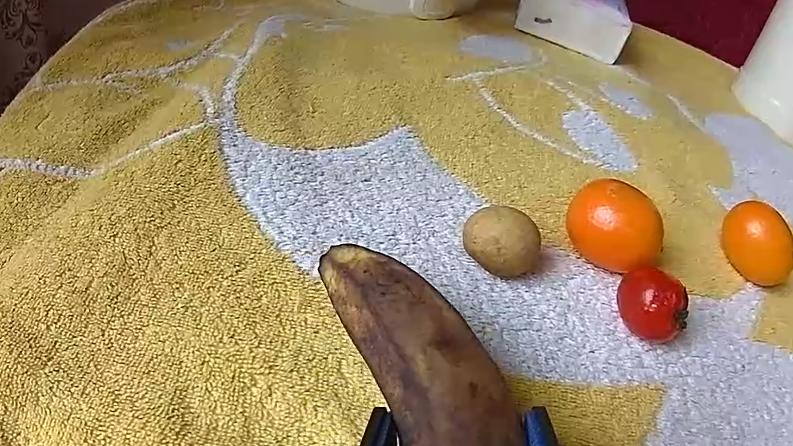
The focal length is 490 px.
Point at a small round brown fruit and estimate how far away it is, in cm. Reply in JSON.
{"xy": [501, 235], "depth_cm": 17.1}
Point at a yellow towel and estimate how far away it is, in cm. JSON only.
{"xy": [103, 343], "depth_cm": 12.6}
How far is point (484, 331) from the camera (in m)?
0.167
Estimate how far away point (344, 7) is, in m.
0.332
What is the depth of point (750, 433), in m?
0.163
